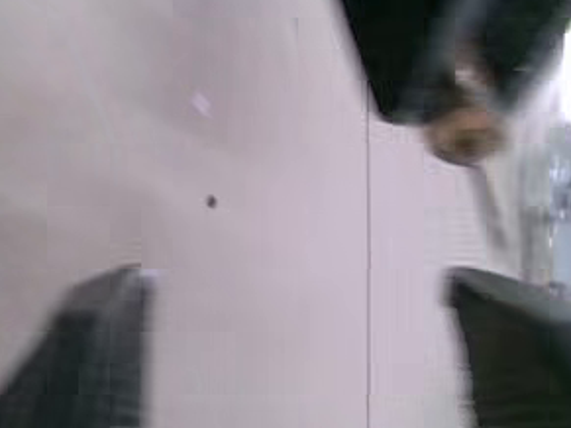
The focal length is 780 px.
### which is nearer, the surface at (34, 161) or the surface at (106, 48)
The surface at (34, 161).

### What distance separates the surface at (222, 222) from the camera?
Approx. 7.7 inches.

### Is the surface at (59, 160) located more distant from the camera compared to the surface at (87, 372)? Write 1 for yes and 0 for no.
1

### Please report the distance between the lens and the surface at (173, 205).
Approx. 7.2 inches.

